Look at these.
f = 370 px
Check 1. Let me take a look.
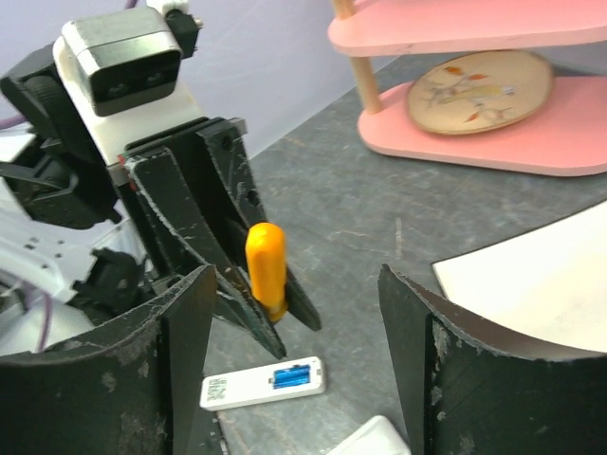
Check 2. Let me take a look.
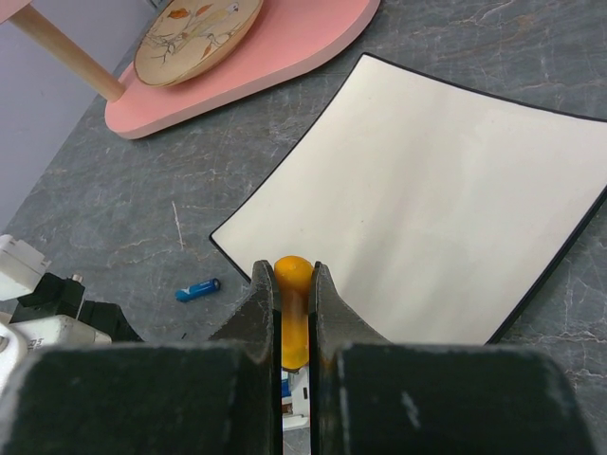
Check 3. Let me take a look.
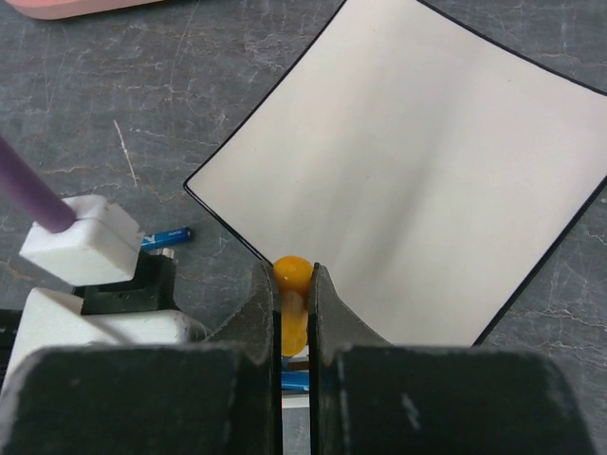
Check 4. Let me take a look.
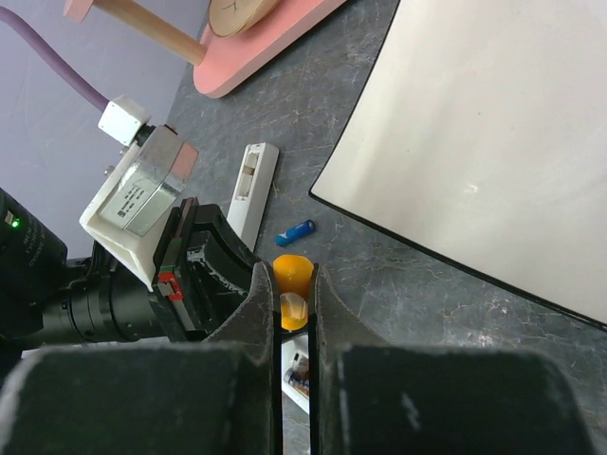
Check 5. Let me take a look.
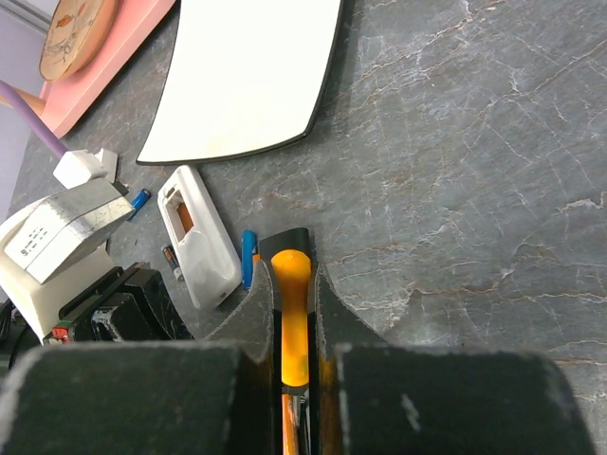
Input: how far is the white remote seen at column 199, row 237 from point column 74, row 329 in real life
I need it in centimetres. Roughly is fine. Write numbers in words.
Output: twelve centimetres
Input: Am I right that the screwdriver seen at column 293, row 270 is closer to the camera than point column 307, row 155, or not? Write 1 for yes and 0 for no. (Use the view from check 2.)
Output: 1
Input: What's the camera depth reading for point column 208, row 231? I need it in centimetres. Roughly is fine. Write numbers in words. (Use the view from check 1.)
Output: nineteen centimetres
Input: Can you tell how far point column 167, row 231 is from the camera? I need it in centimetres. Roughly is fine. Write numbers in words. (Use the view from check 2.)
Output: thirty-eight centimetres
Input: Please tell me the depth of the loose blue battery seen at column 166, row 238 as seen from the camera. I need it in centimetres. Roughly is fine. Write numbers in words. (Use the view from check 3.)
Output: twenty-seven centimetres
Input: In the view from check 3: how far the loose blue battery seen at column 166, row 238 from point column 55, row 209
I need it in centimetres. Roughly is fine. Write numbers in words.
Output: twenty centimetres
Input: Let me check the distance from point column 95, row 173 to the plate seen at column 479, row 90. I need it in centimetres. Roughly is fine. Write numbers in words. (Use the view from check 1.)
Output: fifty-three centimetres
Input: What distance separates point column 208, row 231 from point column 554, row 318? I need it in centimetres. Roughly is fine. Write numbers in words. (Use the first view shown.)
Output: thirty-four centimetres
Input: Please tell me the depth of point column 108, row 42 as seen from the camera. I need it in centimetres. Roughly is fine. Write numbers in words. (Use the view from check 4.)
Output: sixty-three centimetres
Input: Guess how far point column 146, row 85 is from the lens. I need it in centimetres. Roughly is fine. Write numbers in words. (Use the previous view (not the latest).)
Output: sixty-eight centimetres
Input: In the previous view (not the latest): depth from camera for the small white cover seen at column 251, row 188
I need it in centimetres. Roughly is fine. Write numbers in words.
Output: thirty-six centimetres
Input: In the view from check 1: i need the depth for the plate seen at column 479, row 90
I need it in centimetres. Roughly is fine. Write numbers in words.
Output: fifty-five centimetres
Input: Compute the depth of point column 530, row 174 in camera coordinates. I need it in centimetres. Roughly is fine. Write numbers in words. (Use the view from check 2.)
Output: twenty-three centimetres
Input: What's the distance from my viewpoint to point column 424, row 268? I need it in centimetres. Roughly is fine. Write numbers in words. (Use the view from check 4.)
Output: twenty-three centimetres
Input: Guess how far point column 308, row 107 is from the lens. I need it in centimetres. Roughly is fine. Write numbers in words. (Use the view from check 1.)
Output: eighty-two centimetres
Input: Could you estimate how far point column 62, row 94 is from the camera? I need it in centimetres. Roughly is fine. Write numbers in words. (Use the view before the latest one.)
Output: sixty-one centimetres
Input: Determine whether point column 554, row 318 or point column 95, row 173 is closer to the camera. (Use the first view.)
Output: point column 95, row 173
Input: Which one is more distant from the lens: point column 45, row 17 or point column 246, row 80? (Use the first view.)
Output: point column 246, row 80
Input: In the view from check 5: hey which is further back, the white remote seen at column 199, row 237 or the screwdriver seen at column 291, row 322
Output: the white remote
